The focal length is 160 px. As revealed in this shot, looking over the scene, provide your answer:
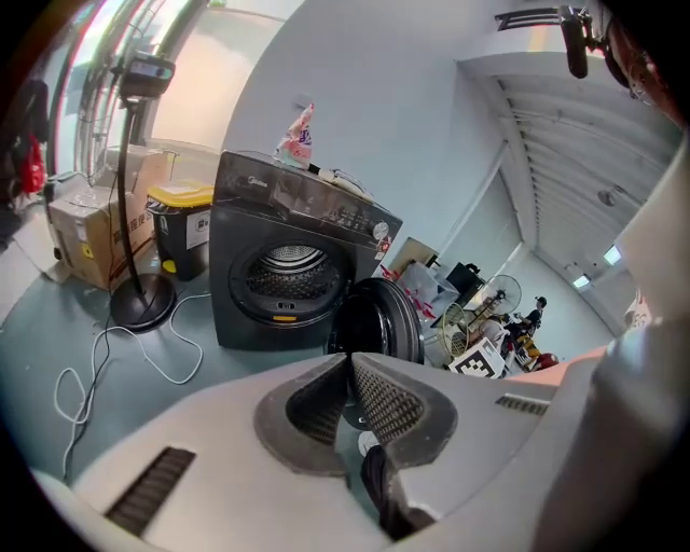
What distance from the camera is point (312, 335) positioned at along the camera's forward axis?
0.79 meters

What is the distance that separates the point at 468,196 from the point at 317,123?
5.780ft

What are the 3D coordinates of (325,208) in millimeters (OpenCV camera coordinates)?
(-61, -178, 424)

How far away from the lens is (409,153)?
1.06 meters

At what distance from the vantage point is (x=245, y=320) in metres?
0.58

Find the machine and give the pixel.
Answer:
(287, 268)

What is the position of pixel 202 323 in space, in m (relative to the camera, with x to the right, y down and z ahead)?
(-0.770, 0.268, 0.670)

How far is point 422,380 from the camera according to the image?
2.64 inches

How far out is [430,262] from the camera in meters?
1.84

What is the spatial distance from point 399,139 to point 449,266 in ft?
6.68

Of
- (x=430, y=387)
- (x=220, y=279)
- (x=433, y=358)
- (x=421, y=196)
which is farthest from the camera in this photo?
(x=433, y=358)

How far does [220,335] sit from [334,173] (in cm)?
81.2

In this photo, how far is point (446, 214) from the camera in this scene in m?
1.58

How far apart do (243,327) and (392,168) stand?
1405 mm

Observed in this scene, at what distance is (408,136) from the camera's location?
971 millimetres

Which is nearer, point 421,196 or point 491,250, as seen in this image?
point 421,196

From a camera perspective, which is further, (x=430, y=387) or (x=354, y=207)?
(x=354, y=207)

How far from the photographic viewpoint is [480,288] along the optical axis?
2043mm
